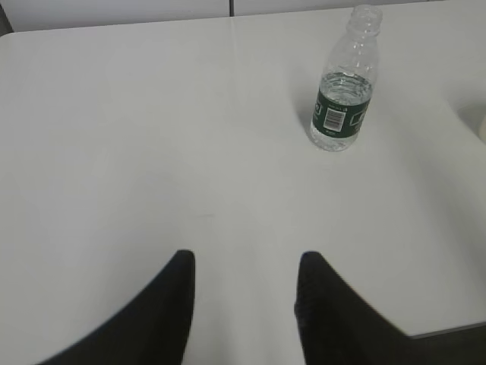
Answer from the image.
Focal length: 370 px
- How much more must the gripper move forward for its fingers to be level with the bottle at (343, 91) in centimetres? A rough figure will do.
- 29 centimetres.
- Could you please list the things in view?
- Table, bottle, gripper fingers, partial pale object
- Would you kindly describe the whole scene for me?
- A clear plastic bottle with a dark green label stands towards the back of a mostly bare white table. Two dark gripper fingers reach in from the bottom of the view, and a small part of a pale object shows at the right edge.
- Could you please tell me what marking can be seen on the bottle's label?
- The label has a pale barcode-like block of lines printed on it.
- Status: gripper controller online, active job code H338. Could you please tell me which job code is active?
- The active job code is H338.
